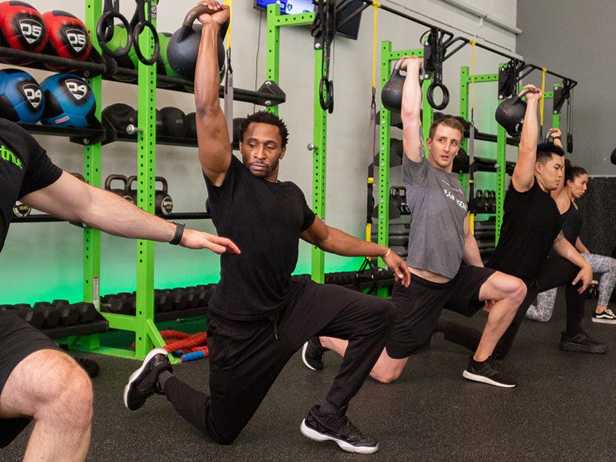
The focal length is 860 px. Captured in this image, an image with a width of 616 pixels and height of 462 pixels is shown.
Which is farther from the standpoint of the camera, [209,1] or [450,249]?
[450,249]

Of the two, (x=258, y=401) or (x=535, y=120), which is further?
(x=535, y=120)

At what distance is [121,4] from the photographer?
449 cm

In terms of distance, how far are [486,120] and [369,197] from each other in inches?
139

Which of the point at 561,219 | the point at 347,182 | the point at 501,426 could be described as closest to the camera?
the point at 501,426

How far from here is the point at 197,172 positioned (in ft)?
16.8

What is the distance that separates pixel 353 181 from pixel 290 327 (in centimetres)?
410

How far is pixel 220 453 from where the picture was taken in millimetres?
2503

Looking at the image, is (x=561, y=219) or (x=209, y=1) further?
(x=561, y=219)

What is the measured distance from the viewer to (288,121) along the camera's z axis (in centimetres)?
586

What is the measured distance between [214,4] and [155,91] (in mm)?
1490

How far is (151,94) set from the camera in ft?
12.4

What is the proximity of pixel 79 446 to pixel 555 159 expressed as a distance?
3221 mm

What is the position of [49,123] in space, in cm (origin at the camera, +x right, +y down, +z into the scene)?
(-109, -45, 360)

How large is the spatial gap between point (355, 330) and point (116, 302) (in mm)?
1768

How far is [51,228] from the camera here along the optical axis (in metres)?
4.35

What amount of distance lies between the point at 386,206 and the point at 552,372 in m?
1.97

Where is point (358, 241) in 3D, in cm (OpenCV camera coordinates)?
(17, 4, 299)

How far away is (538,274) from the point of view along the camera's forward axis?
4115mm

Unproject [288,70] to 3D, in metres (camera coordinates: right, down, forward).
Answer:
(-0.14, -1.09, 5.86)

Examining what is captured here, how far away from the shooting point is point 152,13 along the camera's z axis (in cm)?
369

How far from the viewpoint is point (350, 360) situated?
2.71m

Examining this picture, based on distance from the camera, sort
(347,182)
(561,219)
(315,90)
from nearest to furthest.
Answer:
(561,219) → (315,90) → (347,182)
